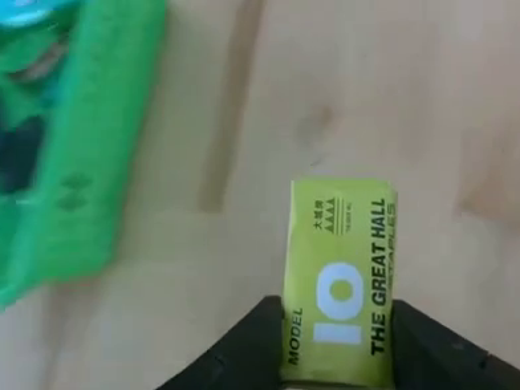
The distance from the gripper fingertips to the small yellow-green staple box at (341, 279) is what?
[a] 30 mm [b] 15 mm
[b] 15 mm
